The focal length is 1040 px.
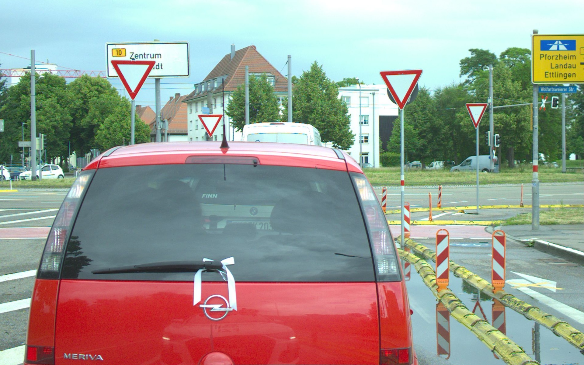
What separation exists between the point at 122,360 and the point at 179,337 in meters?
0.23

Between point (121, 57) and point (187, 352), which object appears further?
point (121, 57)

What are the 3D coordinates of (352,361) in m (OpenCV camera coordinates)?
(0.24, 0.69, 3.95)

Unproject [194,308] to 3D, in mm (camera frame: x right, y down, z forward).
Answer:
(-357, 482, 3897)

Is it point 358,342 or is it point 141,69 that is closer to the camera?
point 358,342

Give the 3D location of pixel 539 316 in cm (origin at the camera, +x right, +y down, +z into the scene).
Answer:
(249, 136, 1038)

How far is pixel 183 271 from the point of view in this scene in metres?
3.83

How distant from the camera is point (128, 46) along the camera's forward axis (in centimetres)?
2303

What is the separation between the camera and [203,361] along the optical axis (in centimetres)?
389

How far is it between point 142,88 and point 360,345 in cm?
1549

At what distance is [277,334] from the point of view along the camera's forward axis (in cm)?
390

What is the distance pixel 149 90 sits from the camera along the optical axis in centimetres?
1906

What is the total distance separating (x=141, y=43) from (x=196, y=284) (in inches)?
774

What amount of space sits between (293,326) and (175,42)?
65.4 feet

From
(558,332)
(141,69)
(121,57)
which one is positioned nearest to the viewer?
(558,332)

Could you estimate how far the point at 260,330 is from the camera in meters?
3.90

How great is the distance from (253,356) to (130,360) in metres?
0.46

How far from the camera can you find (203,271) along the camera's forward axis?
399cm

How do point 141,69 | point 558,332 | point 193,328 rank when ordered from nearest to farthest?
point 193,328 < point 558,332 < point 141,69

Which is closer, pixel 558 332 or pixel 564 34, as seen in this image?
pixel 558 332

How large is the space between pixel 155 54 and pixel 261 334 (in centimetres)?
1970

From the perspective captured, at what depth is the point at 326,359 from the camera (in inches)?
155

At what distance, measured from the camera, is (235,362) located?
3.89 m
